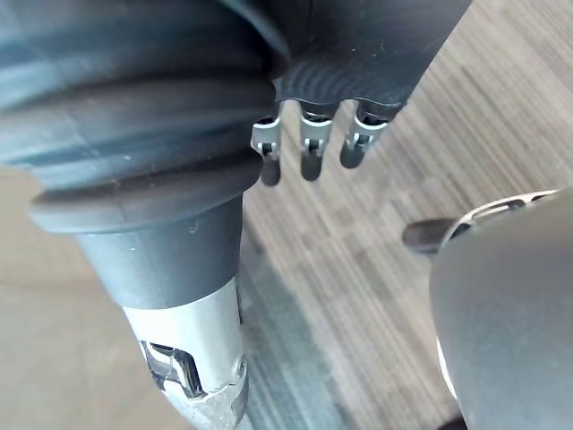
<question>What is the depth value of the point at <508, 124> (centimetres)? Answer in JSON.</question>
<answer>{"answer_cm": 49.7}</answer>
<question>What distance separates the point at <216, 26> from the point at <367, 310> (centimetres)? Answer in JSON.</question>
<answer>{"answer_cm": 56.8}</answer>
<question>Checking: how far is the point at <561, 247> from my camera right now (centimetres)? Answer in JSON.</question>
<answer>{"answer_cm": 13.3}</answer>
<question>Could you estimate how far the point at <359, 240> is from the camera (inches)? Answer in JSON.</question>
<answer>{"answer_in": 22.0}</answer>
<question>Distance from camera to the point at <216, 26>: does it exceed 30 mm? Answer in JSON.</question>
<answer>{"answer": true}</answer>
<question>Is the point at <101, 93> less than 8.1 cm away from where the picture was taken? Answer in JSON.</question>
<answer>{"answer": true}</answer>
